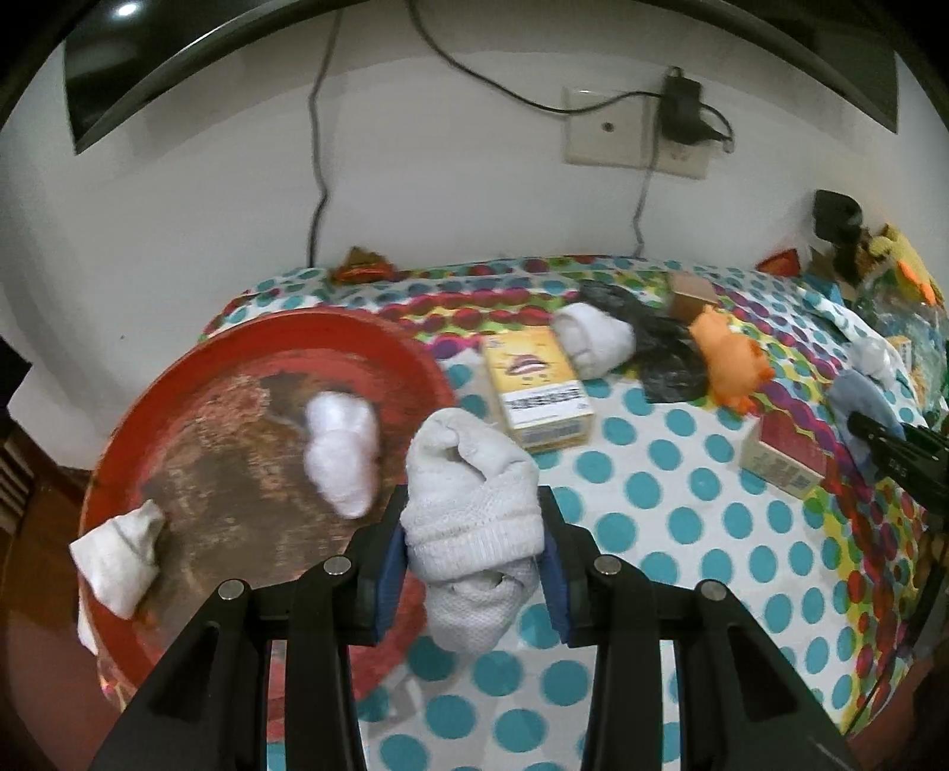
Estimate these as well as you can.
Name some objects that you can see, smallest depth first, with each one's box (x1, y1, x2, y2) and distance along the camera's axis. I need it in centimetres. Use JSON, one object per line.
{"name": "white cloth", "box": [401, 408, 544, 653], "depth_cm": 9.4}
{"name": "white cloth", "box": [303, 392, 379, 519], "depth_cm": 18.3}
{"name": "orange plush toy", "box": [689, 305, 775, 416], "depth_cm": 20.6}
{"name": "yellow box", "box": [482, 327, 593, 450], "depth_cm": 20.9}
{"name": "white cloth", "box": [550, 303, 635, 380], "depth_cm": 23.0}
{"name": "red round tray", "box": [80, 308, 455, 696], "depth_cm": 24.6}
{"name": "black plastic bag", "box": [577, 280, 709, 403], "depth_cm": 24.6}
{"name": "brown cardboard box", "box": [667, 272, 719, 324], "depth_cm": 25.9}
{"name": "white wall socket", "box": [565, 88, 712, 179], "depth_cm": 27.1}

